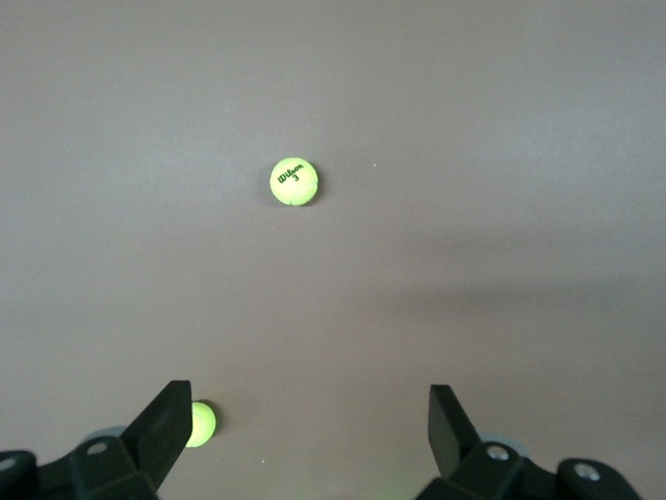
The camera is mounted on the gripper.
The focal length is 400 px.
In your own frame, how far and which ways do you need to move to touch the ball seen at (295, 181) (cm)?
It needs 4.7 cm left, 12.7 cm up and 40.7 cm forward.

